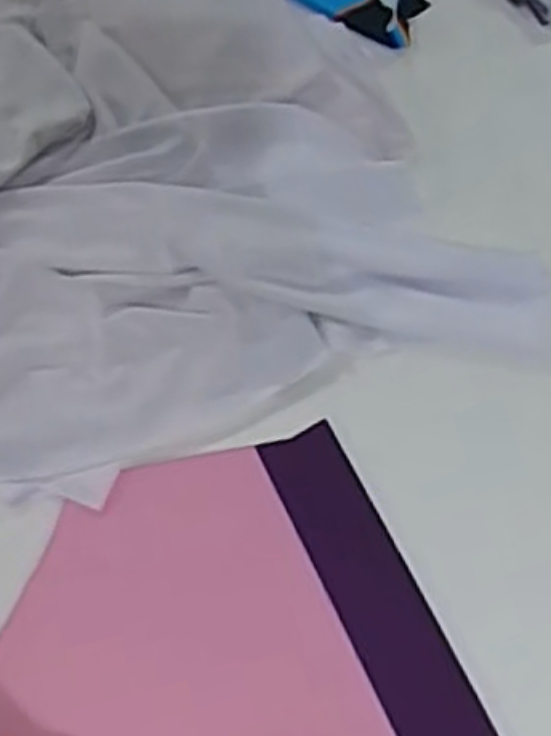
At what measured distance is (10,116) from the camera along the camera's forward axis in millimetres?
703

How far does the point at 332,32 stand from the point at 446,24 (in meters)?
0.100

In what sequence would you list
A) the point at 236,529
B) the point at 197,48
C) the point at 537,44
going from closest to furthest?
the point at 236,529 < the point at 197,48 < the point at 537,44

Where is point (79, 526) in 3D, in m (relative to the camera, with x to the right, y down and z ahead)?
(-0.112, 0.090, 0.601)

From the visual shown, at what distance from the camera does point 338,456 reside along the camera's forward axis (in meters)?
0.636

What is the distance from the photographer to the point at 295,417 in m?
0.643

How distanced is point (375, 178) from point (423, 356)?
5.42 inches

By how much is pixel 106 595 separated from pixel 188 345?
164mm

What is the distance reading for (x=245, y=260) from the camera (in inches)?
26.97

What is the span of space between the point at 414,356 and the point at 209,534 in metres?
0.174

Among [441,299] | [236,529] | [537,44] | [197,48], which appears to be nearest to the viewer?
[236,529]

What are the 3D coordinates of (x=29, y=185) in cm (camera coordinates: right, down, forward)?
(-16.6, -12.4, 68.9)

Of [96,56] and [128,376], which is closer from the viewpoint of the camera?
[128,376]

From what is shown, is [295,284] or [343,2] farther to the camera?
[343,2]

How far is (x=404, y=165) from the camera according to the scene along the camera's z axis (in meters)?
0.712

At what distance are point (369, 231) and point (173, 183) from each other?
0.140 meters

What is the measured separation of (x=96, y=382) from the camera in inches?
25.48

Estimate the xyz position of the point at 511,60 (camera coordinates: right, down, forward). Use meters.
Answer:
(0.194, -0.253, 0.811)

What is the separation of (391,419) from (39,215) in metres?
0.271

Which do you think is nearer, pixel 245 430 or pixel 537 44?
pixel 245 430

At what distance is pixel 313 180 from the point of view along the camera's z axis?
71.4cm

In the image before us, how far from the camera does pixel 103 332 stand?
26.08 inches

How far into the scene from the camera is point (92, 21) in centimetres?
73.5
